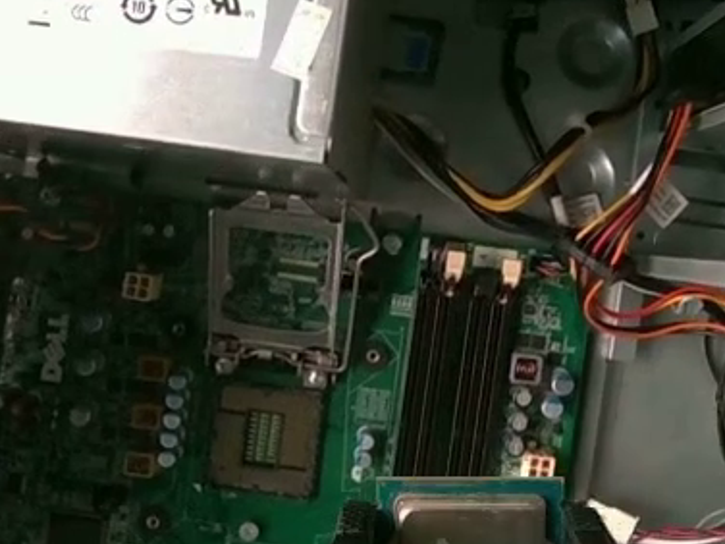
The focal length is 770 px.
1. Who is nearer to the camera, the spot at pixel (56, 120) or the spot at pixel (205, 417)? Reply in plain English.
the spot at pixel (56, 120)
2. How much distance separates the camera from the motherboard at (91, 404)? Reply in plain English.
Its depth is about 29.9 cm.
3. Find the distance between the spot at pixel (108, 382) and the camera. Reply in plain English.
I'd estimate 29.8 cm.
